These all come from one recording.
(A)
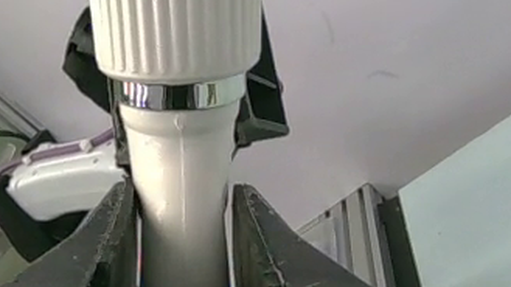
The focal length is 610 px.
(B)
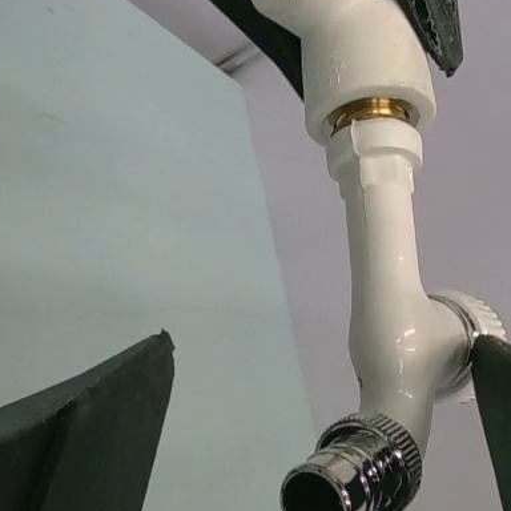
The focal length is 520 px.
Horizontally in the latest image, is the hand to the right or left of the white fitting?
Left
